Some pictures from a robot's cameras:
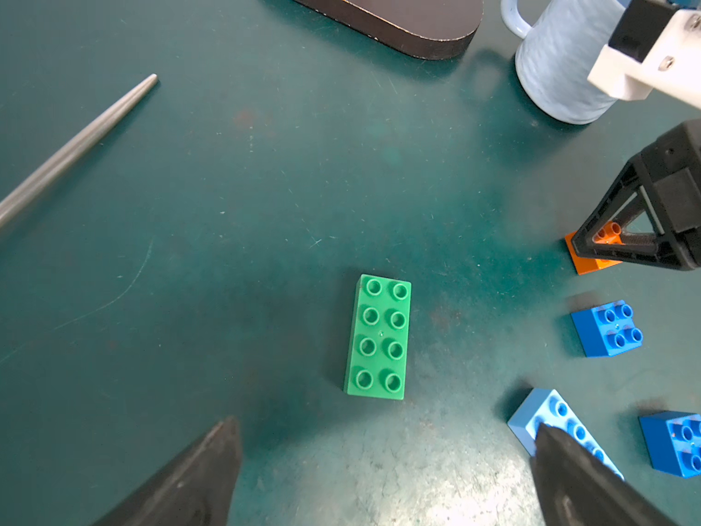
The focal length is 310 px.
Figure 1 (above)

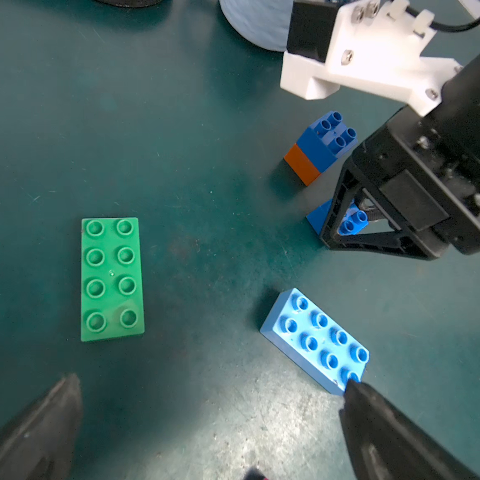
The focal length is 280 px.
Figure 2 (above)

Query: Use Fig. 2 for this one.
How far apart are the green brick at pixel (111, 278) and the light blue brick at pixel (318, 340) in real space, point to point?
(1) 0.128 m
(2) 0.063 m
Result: 1
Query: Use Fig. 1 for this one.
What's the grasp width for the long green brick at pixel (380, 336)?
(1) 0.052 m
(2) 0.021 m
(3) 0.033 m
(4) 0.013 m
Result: 3
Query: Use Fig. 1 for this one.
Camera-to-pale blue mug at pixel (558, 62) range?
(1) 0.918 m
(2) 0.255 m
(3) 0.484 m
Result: 2
